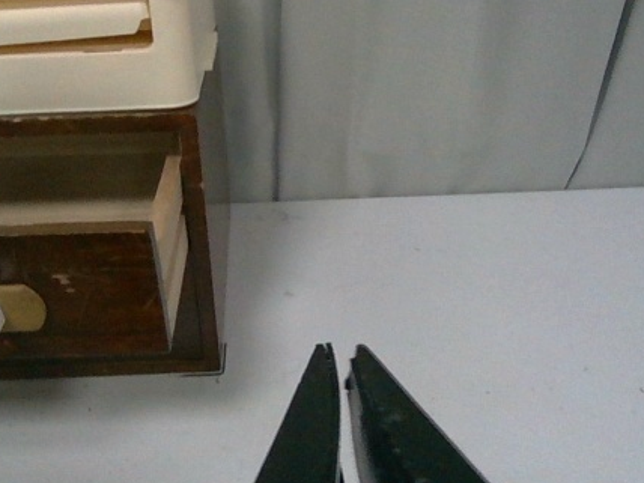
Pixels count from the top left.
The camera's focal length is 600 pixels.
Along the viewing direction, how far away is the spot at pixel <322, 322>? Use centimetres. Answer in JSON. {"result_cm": 54.3}
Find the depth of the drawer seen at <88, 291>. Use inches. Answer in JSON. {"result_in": 11.5}
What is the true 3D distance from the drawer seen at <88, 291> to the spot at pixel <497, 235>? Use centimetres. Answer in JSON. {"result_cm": 49.7}
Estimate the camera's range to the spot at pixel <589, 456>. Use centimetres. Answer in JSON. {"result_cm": 43.8}
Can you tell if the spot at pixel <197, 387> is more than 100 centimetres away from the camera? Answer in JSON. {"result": false}
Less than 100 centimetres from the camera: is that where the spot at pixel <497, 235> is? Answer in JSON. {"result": true}
